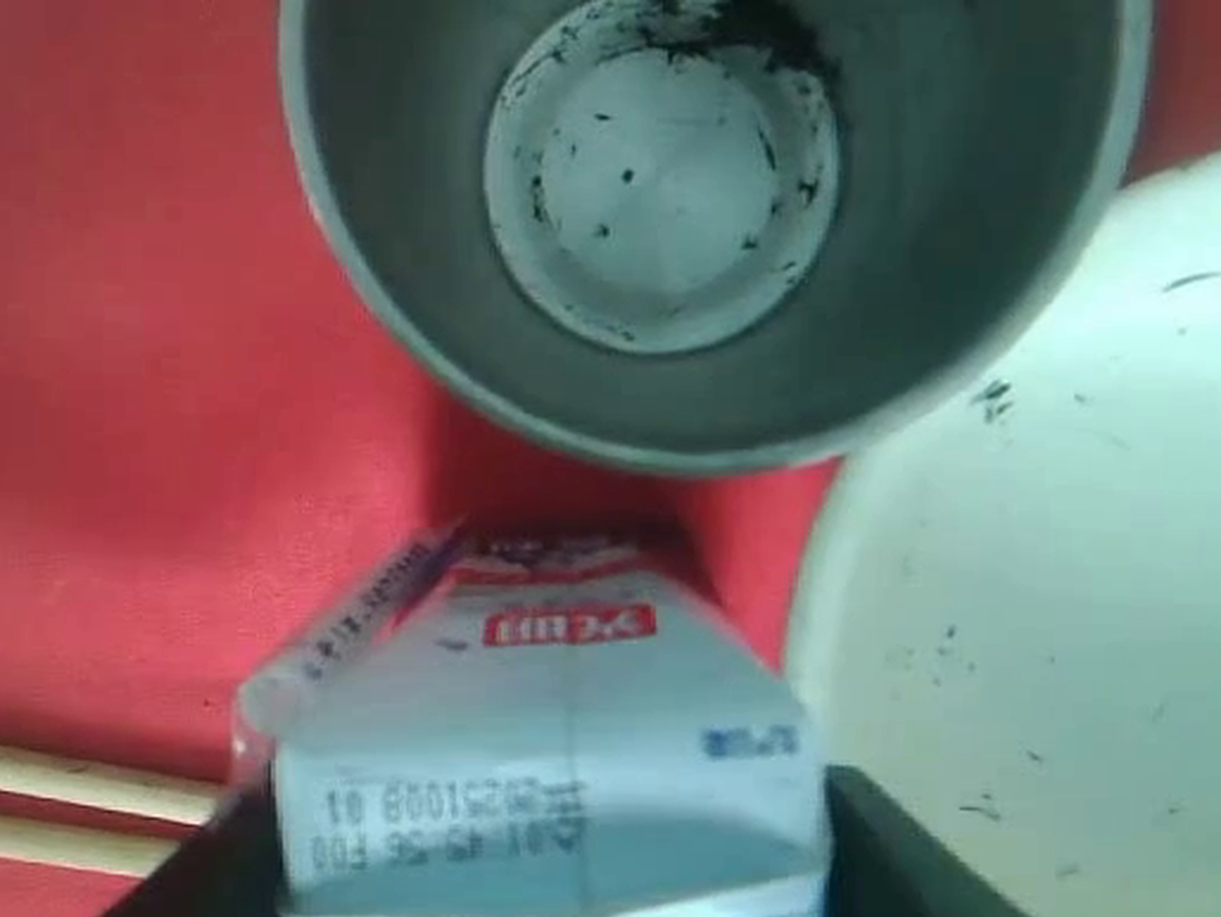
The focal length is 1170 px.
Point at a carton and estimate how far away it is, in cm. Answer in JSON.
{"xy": [549, 740], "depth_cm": 9.2}
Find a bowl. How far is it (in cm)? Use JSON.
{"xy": [1084, 644], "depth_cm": 18.7}
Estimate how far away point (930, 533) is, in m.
0.183
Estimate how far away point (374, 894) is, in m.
0.092
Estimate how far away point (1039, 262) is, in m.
0.109
